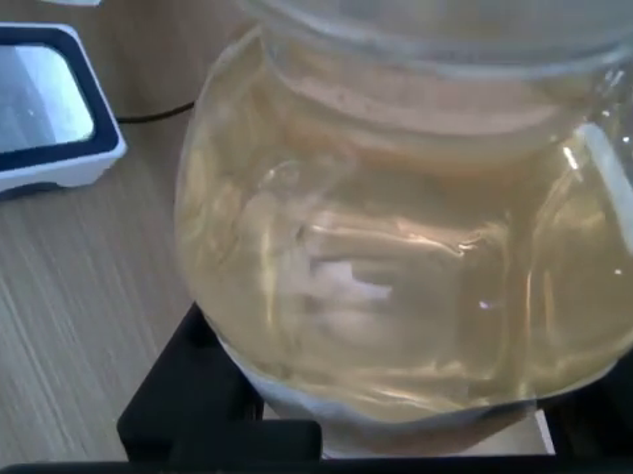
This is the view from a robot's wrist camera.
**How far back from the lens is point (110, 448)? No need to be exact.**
32 cm

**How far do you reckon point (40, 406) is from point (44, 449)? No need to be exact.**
3 cm

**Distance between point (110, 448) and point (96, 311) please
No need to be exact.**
10 cm

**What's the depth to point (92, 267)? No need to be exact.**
34 cm

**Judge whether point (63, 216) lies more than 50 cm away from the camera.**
no

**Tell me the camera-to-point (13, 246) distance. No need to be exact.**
31 cm

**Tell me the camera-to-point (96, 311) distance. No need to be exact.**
34 cm

